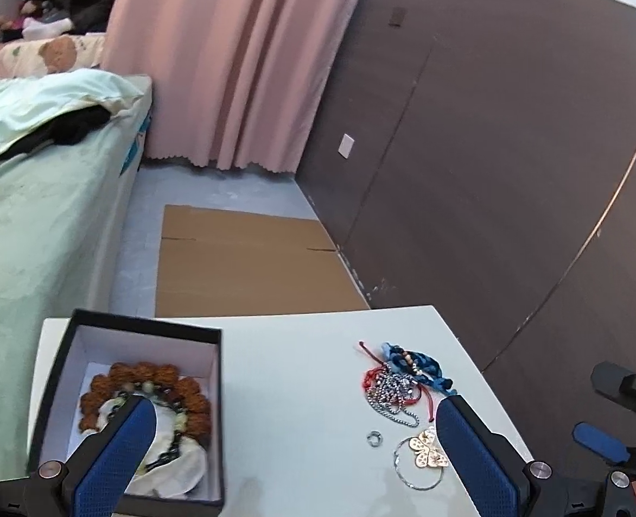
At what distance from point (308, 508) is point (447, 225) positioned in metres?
0.802

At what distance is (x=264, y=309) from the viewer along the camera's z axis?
950 millimetres

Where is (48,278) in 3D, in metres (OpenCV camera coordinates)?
(-0.273, 0.011, 0.258)

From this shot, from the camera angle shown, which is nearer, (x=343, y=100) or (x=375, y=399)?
(x=375, y=399)

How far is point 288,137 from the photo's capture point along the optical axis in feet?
5.190

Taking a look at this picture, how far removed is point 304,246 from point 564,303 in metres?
0.945

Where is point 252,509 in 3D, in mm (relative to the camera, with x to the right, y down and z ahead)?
(-40, 158, 166)

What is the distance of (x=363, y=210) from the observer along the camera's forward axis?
121.6cm

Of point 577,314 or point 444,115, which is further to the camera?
point 444,115

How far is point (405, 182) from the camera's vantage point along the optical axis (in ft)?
3.351

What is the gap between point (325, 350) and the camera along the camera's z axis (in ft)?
0.998

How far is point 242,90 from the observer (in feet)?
4.368

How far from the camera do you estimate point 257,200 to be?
4.896ft

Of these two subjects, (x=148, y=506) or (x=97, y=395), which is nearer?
(x=148, y=506)

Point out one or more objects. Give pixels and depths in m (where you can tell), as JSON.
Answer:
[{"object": "white cloth", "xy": [183, 466], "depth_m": 0.143}, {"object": "white table", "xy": [301, 508], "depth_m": 0.177}, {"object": "brown bead bracelet", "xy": [183, 389]}, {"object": "black box", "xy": [171, 508], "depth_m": 0.119}]

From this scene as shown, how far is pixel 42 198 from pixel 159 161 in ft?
4.360

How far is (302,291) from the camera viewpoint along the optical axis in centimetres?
107.1

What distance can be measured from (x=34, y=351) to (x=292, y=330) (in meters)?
0.241
